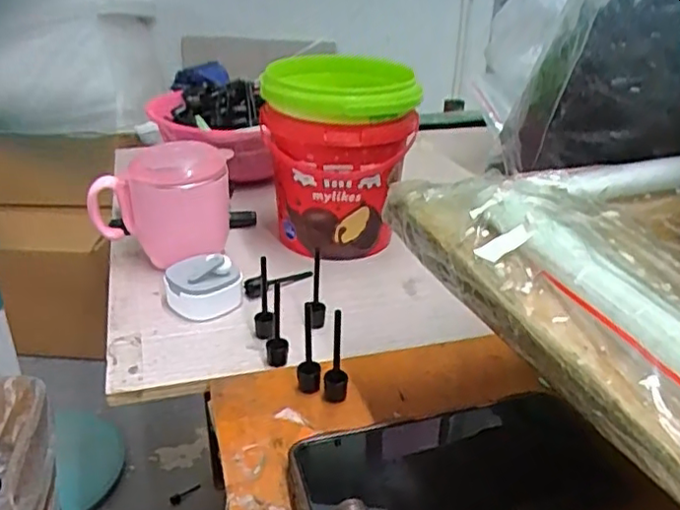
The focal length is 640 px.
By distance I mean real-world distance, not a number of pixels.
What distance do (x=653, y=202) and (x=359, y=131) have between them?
0.230 metres

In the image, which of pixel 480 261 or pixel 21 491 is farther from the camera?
pixel 21 491

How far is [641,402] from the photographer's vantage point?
0.655 feet

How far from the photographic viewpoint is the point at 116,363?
0.432 m

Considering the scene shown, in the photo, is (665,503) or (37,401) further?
(37,401)

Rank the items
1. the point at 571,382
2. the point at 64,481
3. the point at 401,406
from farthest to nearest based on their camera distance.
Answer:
1. the point at 64,481
2. the point at 401,406
3. the point at 571,382

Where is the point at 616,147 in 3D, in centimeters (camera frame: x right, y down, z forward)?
(18.6, -7.3, 43.1)

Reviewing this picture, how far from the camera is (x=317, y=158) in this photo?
0.512 meters

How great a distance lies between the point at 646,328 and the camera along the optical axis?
0.217m

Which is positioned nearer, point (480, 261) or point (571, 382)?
point (571, 382)

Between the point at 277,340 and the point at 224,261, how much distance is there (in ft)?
0.274

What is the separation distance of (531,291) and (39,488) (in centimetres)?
60.2

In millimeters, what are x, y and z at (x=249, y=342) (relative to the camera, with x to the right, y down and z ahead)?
(-64, 62, 459)

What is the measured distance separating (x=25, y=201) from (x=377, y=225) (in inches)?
51.74

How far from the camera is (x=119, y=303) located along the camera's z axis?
48.7cm

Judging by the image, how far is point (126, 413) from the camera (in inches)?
53.94

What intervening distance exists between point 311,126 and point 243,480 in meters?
0.273

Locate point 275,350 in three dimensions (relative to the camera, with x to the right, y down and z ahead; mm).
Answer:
(-43, 64, 432)

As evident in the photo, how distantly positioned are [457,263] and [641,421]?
0.114 metres

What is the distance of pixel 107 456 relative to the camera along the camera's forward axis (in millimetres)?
1258

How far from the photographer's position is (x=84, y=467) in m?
1.222

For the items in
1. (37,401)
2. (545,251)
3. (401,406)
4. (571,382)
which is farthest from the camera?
(37,401)

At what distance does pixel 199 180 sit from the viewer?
19.63 inches
